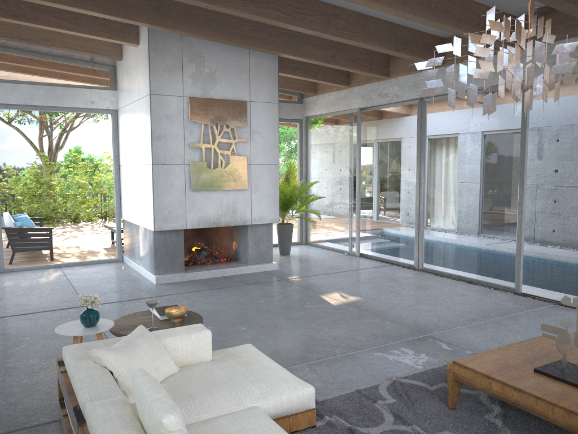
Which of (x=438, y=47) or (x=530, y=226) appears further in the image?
(x=530, y=226)

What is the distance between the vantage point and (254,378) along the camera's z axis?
10.6 feet

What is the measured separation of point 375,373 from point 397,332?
1079 mm

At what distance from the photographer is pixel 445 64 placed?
285 inches

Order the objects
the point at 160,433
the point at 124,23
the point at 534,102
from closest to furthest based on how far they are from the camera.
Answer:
the point at 160,433, the point at 124,23, the point at 534,102

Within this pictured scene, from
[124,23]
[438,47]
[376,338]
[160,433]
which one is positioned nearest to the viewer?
[160,433]

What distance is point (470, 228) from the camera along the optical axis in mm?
7226

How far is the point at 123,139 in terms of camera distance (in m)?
8.48

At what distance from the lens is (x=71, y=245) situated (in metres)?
8.59

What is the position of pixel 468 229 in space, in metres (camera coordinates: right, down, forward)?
(2.60, 0.18, 7.25)

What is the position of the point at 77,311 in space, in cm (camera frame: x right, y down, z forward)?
(-248, 110, 586)

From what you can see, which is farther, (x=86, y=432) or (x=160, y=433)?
(x=86, y=432)

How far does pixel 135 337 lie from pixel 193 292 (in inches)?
139

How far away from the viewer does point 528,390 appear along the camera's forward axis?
2.94 metres

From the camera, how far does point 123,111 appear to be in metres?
8.37

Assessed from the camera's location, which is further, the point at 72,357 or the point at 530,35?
the point at 72,357

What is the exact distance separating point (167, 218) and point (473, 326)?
170 inches

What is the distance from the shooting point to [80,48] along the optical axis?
25.9 feet

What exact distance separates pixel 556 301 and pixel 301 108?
6.32 m

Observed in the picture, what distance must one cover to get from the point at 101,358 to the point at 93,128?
6.56 meters

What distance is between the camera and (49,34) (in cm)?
764

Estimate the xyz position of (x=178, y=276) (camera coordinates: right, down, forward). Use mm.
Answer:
(-1629, 875, 7353)

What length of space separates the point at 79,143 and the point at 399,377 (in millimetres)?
6841
